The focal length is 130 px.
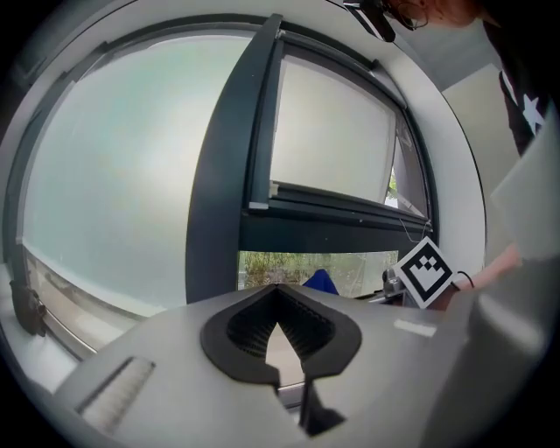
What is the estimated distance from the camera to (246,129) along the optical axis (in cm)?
18.9

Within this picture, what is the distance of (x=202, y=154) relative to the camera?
17.1 centimetres

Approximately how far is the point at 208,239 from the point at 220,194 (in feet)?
0.214

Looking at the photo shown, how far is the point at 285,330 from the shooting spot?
0.097 m

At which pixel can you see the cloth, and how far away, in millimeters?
[322,281], 184 millimeters

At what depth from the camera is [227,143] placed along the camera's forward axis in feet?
0.592

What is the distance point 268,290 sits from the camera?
0.098m

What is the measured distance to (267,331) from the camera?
94 millimetres

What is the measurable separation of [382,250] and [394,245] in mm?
69

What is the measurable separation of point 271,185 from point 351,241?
0.741 feet

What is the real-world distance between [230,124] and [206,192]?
12.2 cm

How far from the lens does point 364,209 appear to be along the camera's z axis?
0.950 ft

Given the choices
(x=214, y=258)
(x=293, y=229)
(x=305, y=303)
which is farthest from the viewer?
(x=293, y=229)

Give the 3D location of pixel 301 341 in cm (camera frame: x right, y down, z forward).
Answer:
(1.7, 8.8, 7.8)

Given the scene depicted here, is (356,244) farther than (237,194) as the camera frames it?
Yes

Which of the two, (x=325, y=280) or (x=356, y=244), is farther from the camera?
(x=356, y=244)

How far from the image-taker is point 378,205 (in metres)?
0.311

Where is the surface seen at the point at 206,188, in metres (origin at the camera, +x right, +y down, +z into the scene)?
(-0.102, -0.050, 0.172)
